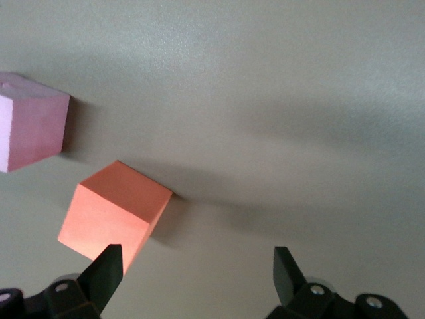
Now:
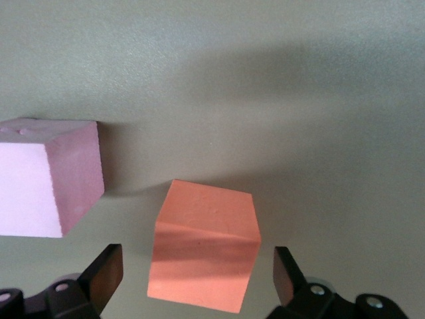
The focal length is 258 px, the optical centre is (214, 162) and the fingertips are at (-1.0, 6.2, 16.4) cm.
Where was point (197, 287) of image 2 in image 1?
[96, 245]
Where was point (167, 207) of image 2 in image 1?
[94, 177]
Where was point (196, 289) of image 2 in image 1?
[94, 246]
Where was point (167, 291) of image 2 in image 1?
[73, 241]
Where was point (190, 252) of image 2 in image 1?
[97, 216]
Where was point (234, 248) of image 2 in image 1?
[129, 224]
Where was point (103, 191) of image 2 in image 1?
[60, 150]
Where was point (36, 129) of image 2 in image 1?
[16, 87]
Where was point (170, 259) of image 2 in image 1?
[81, 217]
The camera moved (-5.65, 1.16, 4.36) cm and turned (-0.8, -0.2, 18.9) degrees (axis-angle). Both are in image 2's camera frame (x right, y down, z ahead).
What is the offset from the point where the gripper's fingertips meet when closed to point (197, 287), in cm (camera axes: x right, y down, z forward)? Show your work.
In image 1: (96, 245)
Lens distortion: small
Without the rotation = (96, 245) rotated by (0.8, 0.2, -18.9) degrees = (130, 274)
Disparity in x = 130 - 197 = -67 px
Pixels from centre = 130 - 214 = -84 px
Depth = (focal length * move right - pixels from centre * move ahead) / disparity = (258 * (-5.65) - (-84) * 4.36) / (-67) = (-1457.7 - (-366.24)) / (-67) = -1091.46 / (-67) = 16.3 cm
Right of the camera = (x - centre x) * depth / focal length = (197 - 214) * 16.3 / 258 = -1.1 cm
Down from the camera = (y - centre y) * depth / focal length = (287 - 162) * 16.3 / 258 = 7.9 cm
From the fingertips = (right, down, depth) - fingertips = (-1.1, 7.9, 16.3) - (-1.0, 6.2, 16.4) = (-0.1, 1.7, -0.1) cm
Would the fingertips close on that exact spot? maybe
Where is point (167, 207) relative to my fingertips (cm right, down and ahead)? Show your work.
In image 1: (94, 177)
Lens distortion: small
Without the rotation = (94, 177) rotated by (0.8, 0.2, -18.9) degrees = (106, 211)
Disparity in x = 106 - 167 = -61 px
Pixels from centre = 106 - 214 = -108 px
Depth = (focal length * move right - pixels from centre * move ahead) / disparity = (258 * (-5.65) - (-108) * 4.36) / (-61) = (-1457.7 - (-470.88)) / (-61) = -986.82 / (-61) = 16.2 cm
Right of the camera = (x - centre x) * depth / focal length = (167 - 214) * 16.2 / 258 = -3.0 cm
Down from the camera = (y - centre y) * depth / focal length = (207 - 162) * 16.2 / 258 = 2.8 cm
From the fingertips = (right, down, depth) - fingertips = (-3.0, 2.8, 16.2) - (-1.0, 6.2, 16.4) = (-2.0, -3.4, -0.2) cm
Would the fingertips close on that exact spot? no
